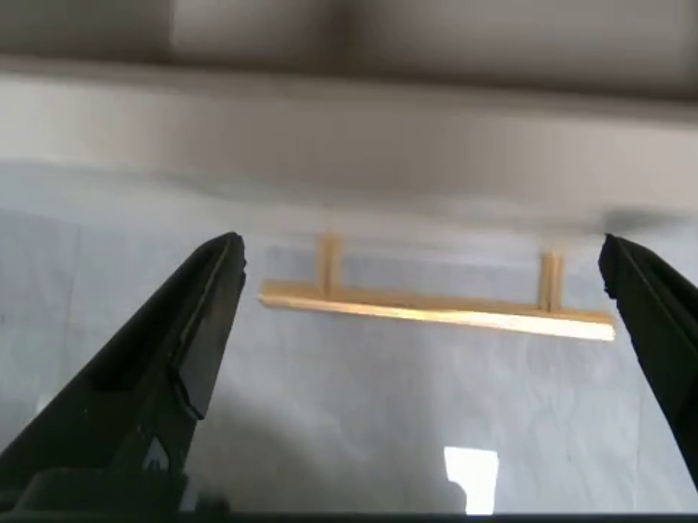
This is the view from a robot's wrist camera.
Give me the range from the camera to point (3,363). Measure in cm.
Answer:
76.6cm
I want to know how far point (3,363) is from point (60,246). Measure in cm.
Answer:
19.5cm
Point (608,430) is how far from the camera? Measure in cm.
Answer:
59.3cm
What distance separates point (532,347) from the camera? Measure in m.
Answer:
0.606m
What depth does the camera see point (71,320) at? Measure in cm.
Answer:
75.6cm
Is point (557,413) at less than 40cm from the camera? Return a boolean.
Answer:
False
